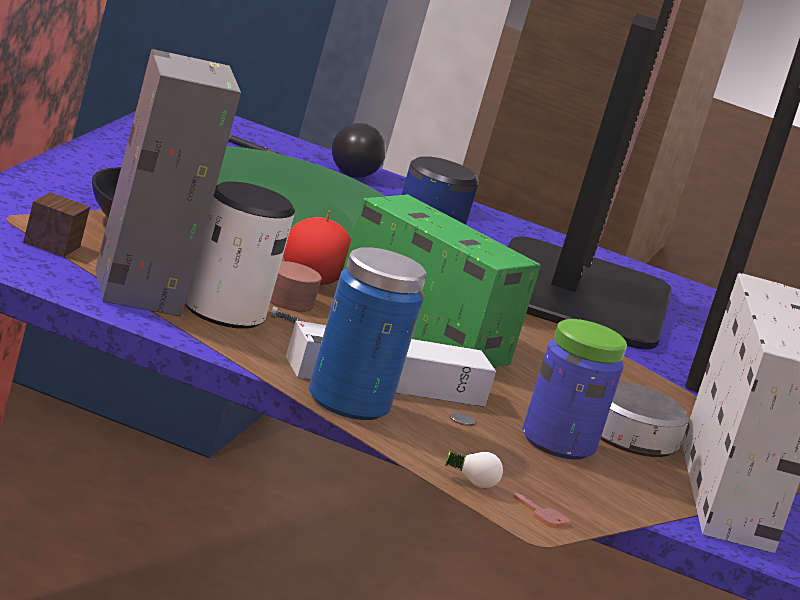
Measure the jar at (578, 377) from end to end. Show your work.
Real size ≈ 11.7 cm
Endpoints: (554, 455), (596, 323)
Size in pixels = √((596 - 554)² + (455 - 323)²) = 139 px
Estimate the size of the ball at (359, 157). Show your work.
Real size ≈ 5.5 cm
Endpoints: (359, 123), (359, 176)
Size in pixels = 176 - 123 = 53 px
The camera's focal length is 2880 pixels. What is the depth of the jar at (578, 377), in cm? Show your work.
Depth = focal length · real size / size in pixels = 2880 · 11.7 / 139 = 242.4 cm
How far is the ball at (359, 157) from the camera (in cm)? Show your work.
Depth = focal length · real size / size in pixels = 2880 · 5.5 / 53 = 298.9 cm
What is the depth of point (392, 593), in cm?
381.7
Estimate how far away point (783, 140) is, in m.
2.578
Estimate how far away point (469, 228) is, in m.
2.595
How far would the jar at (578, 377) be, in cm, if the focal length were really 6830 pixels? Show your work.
Depth = focal length · real size / size in pixels = 6830 · 11.7 / 139 = 574.9 cm
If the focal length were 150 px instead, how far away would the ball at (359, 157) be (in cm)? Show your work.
Depth = focal length · real size / size in pixels = 150 · 5.5 / 53 = 15.6 cm
